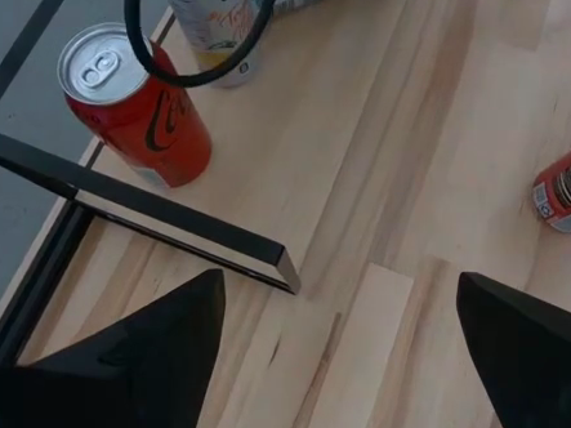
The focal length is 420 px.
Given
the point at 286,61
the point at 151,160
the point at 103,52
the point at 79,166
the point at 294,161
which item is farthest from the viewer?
the point at 286,61

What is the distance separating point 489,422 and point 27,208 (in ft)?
4.709

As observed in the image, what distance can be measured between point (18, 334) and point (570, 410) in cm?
41.0

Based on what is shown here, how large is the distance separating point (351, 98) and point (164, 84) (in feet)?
0.572

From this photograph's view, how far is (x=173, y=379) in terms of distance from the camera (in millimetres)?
73

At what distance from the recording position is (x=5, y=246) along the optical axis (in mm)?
1331

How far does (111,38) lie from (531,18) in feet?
1.352

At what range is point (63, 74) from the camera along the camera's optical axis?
9.50 inches

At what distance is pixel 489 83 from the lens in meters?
0.405

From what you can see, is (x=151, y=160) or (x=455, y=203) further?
(x=455, y=203)

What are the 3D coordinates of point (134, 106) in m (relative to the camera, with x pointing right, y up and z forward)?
(-0.084, 0.060, 0.240)

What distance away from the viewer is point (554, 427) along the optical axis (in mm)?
70

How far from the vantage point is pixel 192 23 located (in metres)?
0.301

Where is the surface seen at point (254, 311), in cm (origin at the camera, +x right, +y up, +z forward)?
(-2.6, -8.4, 36.2)

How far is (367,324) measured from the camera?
0.351 m

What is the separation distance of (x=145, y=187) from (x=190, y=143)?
0.074 m

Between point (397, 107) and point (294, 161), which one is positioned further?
point (397, 107)

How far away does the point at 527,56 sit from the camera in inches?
16.13

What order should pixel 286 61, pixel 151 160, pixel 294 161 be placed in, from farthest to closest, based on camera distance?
1. pixel 286 61
2. pixel 294 161
3. pixel 151 160

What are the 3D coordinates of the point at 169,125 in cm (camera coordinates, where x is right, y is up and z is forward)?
(-7.2, 5.5, 26.8)

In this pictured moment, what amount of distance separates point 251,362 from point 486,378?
28.2cm

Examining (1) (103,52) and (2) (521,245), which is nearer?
(1) (103,52)

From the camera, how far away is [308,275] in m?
0.366
